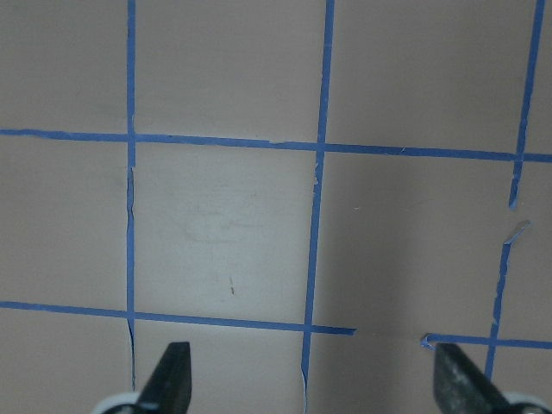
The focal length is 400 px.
Prompt: Need depth of the surface at <169, 223> from the camera.
A. 52.3 centimetres
B. 37.0 centimetres
Response: A.

Prompt: What's the camera depth reading for the surface at <189, 161>?
A. 50.9 centimetres
B. 24.0 centimetres
Response: A.

Prompt: How far into the scene is the surface at <374, 120>, counting from the camera?
A. 49.0 centimetres
B. 93.7 centimetres
Response: A.

Prompt: Taking 20 centimetres as the threshold, is the surface at <526, 336> beyond it from the camera?
A. No
B. Yes
Response: B.

Prompt: Distance of the surface at <157, 329> from the lens?
A. 278.3 centimetres
B. 93.9 centimetres
C. 54.5 centimetres
D. 161.6 centimetres
Response: C.

Prompt: depth of the surface at <323, 147>
A. 89.8 centimetres
B. 49.8 centimetres
C. 27.6 centimetres
D. 162.0 centimetres
Response: B.

Prompt: If I'm looking through this camera, how far away is the surface at <212, 127>?
A. 80.6 centimetres
B. 50.2 centimetres
Response: B.

